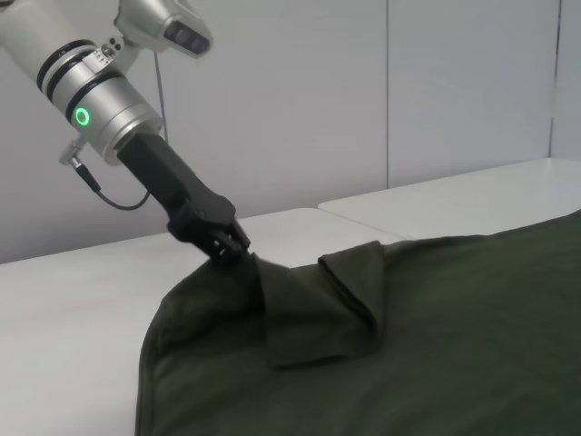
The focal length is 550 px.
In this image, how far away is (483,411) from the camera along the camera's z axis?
34.4 cm

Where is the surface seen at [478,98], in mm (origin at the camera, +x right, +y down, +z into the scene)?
(357, -235, 1083)

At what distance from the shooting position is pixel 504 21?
105.8 centimetres

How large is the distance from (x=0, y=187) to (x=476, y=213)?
667 mm

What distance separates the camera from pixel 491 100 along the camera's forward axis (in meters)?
1.10

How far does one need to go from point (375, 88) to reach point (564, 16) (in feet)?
1.43

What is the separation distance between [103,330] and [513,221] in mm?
546

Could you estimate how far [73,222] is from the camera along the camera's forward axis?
801 millimetres

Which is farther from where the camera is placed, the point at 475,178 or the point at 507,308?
the point at 475,178

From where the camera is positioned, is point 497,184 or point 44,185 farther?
point 497,184

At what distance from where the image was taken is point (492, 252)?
636 millimetres

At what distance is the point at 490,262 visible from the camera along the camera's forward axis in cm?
60.6

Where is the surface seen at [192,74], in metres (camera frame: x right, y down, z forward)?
(-0.156, -0.218, 0.835)

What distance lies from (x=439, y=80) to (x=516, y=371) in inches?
29.52

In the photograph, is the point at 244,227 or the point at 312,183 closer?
the point at 244,227

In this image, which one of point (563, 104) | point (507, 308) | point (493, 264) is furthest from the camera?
point (563, 104)

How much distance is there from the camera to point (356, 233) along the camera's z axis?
0.74 metres

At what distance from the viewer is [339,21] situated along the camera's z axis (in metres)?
0.92

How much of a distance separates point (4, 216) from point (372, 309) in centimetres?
54.8

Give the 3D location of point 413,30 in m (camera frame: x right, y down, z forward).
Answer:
(0.208, -0.335, 0.982)

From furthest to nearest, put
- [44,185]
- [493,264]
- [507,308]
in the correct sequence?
[44,185]
[493,264]
[507,308]

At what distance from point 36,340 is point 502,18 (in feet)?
3.18

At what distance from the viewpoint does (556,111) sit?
1.16m
